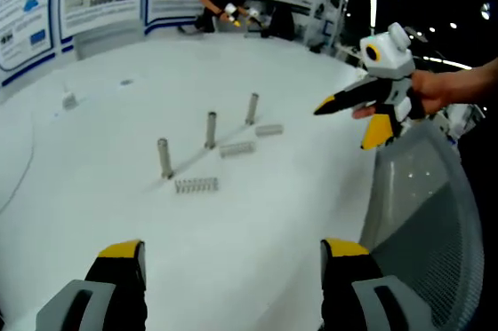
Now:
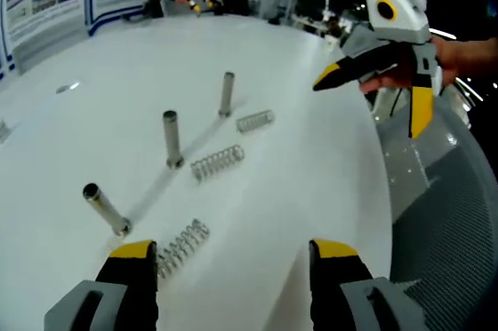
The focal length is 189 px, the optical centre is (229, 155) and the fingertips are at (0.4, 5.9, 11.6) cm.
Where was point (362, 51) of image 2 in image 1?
[354, 86]
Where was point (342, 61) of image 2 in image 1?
[338, 94]
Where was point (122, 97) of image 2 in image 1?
[176, 97]
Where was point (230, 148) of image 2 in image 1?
[248, 143]
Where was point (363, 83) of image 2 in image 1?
[355, 111]
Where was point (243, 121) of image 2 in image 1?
[260, 128]
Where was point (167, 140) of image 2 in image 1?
[208, 130]
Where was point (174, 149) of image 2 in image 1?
[211, 137]
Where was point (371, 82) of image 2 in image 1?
[361, 111]
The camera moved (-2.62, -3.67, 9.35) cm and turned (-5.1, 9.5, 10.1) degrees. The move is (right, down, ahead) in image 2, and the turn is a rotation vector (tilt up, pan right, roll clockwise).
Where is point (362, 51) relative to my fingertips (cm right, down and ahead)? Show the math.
Same point in image 1: (354, 86)
Lens distortion: too large to triangulate
Estimated depth: about 16.4 cm
Right of the camera: about 16.3 cm
Down from the camera: about -12.7 cm
Offset = (right, down, depth) - fingertips = (16.3, -12.7, 16.4) - (0.4, 5.9, 11.6) = (15.9, -18.6, 4.8) cm
Between the fingers? no
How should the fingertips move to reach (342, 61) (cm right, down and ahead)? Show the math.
Same point in image 1: (338, 94)
Lens distortion: too large to triangulate
Estimated depth: about 18.1 cm
Right of the camera: about 13.9 cm
Down from the camera: about -11.5 cm
Offset = (right, down, depth) - fingertips = (13.9, -11.5, 18.1) - (0.4, 5.9, 11.6) = (13.5, -17.4, 6.5) cm
Between the fingers? no
